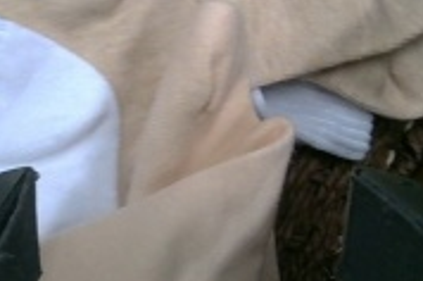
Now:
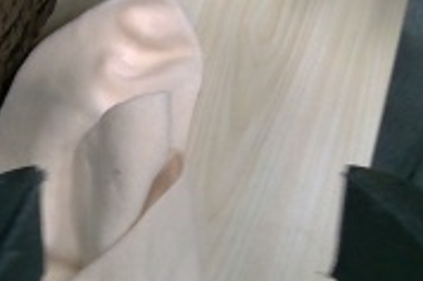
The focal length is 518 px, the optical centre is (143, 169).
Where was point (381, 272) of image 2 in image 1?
on the gripper
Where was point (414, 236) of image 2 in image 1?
on the gripper
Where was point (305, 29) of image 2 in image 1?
out of view
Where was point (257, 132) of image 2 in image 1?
out of view
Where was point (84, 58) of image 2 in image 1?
out of view
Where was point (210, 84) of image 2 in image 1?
out of view
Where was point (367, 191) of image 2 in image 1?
on the gripper
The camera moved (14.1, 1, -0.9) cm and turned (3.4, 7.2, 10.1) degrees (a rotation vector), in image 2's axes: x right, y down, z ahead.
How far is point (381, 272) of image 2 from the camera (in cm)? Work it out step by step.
In image 1: it moves with the camera, so can't triangulate
Depth by eye ≈ 8.4 cm
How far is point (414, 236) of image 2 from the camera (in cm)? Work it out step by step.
In image 1: it moves with the camera, so can't triangulate
Depth by eye ≈ 7.5 cm
